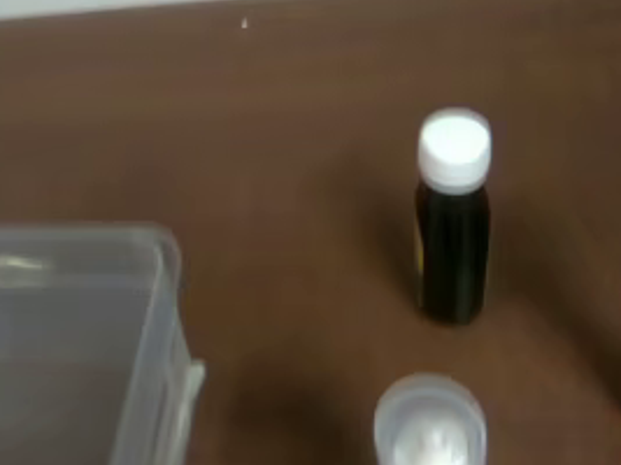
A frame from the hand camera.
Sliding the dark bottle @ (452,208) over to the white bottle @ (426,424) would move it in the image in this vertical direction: down.
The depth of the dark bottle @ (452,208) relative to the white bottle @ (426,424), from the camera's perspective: farther.
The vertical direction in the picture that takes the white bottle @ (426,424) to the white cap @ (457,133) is up.
